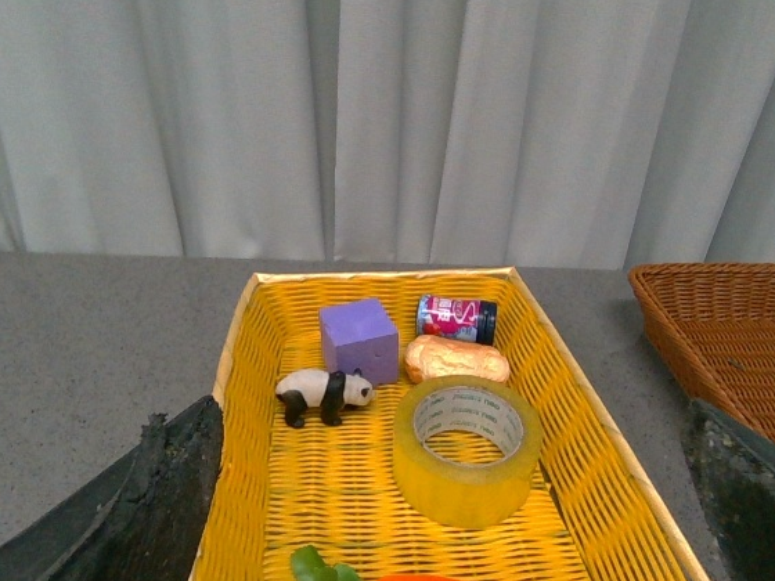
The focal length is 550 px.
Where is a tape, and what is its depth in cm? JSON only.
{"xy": [457, 494], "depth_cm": 37.1}
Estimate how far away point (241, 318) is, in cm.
49.1
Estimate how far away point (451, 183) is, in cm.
65.3
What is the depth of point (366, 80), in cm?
58.0
